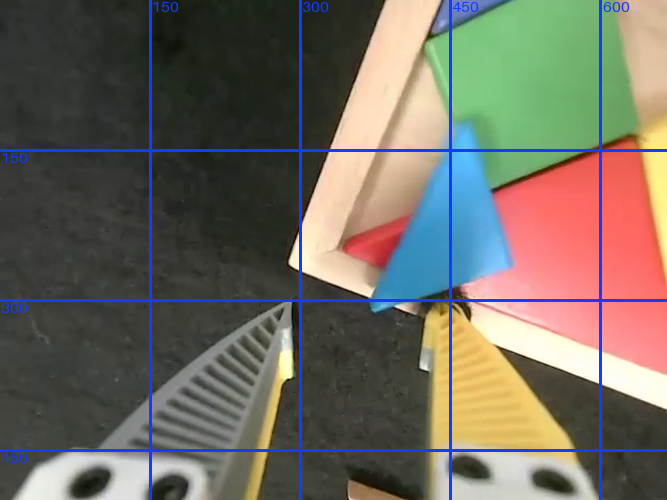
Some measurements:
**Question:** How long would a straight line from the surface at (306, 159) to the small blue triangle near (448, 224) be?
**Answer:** 1.4 in.

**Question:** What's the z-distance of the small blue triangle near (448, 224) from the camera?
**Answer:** 4.0 in.

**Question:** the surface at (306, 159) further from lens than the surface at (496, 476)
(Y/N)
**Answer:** Y.

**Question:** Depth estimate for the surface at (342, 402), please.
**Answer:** 5.4 in.

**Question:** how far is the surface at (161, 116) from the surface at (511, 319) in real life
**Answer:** 3.8 in.

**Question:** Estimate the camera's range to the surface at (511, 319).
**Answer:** 4.7 in.

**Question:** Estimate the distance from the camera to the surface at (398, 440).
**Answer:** 5.5 in.

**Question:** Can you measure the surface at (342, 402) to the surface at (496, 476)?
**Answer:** 2.8 in.

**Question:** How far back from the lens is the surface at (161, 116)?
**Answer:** 4.3 in.

